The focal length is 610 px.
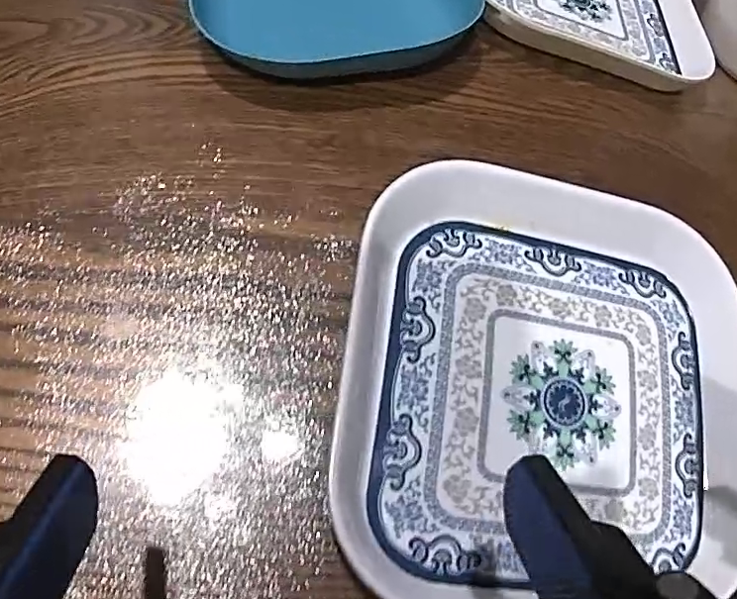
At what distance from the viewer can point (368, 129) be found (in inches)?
9.15

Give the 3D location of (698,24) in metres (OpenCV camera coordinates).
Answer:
(0.196, -0.158, 0.290)

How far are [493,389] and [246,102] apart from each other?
145 mm

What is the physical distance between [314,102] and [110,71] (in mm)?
89

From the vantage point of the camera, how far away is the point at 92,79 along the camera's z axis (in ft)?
0.739

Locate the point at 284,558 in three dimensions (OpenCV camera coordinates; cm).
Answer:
(-2.2, 7.2, 15.7)

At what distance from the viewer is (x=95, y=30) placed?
24.0 cm

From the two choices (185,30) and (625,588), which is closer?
(625,588)

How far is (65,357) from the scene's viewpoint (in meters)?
0.172

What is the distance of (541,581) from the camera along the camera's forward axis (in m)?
0.097

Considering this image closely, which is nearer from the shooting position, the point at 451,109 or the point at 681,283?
the point at 681,283

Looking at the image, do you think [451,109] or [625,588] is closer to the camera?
[625,588]

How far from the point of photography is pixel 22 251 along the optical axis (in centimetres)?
18.5

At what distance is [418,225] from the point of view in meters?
0.207

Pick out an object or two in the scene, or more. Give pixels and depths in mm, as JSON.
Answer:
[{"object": "patterned plate", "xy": [543, 388], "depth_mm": 191}]

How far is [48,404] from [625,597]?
6.38 inches

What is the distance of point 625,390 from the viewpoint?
0.641 feet

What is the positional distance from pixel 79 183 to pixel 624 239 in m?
0.205
